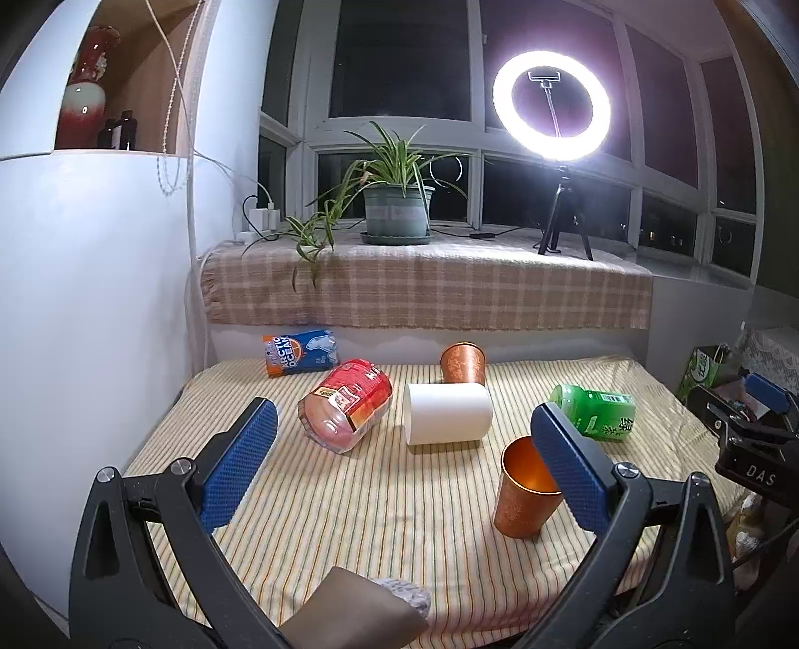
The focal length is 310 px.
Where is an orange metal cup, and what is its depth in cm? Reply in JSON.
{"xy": [464, 359], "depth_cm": 42.5}
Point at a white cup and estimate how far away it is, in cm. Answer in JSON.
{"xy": [439, 413], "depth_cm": 31.7}
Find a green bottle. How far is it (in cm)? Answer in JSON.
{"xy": [600, 415], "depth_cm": 31.1}
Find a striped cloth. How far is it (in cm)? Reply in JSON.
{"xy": [467, 285], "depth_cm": 50.4}
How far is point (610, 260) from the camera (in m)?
0.555
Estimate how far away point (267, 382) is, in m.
0.459
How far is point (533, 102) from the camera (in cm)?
48.9
